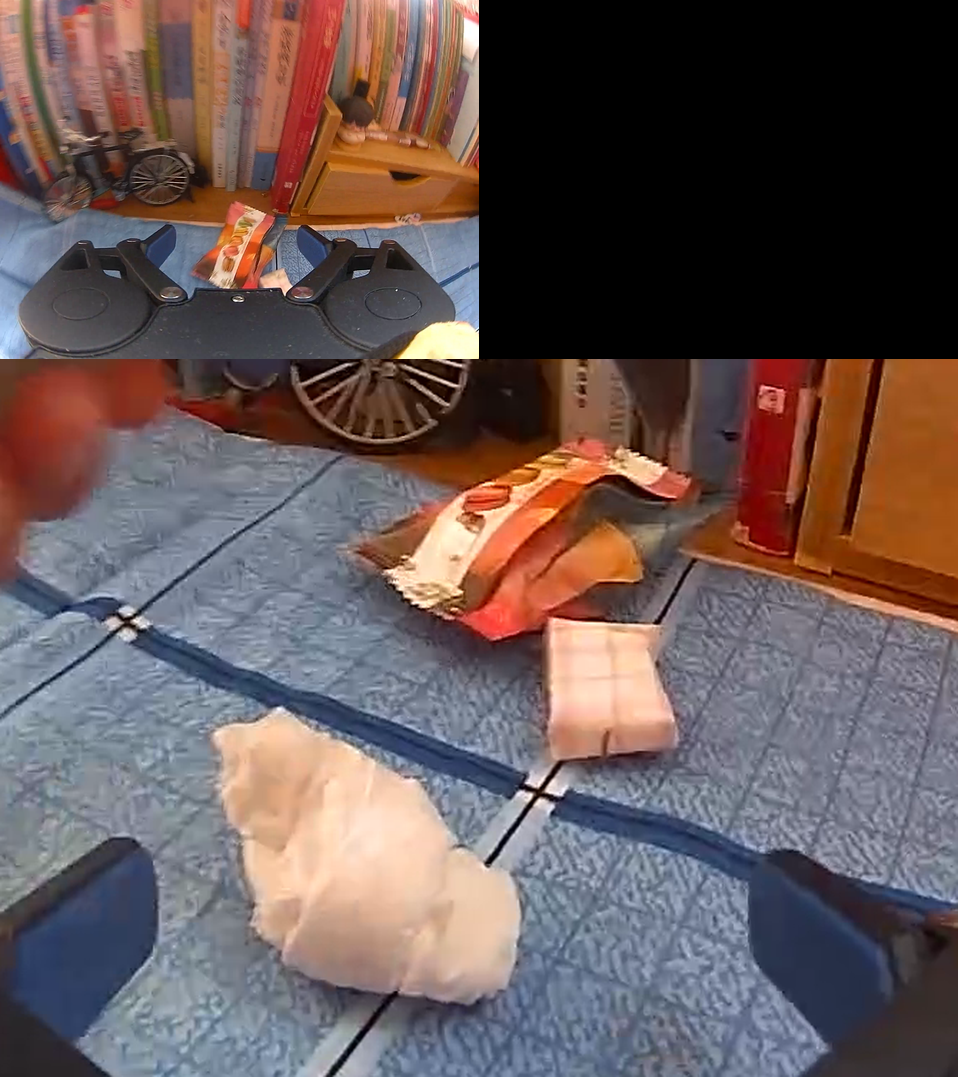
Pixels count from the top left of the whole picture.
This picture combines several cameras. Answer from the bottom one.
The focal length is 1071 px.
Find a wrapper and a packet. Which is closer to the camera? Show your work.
Wrapper: at (530, 536), depth ≈ 25.2 cm
Packet: at (608, 688), depth ≈ 22.5 cm
Depths: 22.5 < 25.2
Closer to the camera: packet
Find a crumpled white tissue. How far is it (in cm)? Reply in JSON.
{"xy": [365, 859], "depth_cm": 16.6}
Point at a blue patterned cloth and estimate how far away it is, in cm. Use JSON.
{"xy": [902, 772], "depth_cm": 21.6}
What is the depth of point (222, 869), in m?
0.192
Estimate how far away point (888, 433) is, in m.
0.266
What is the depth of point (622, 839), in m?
0.203
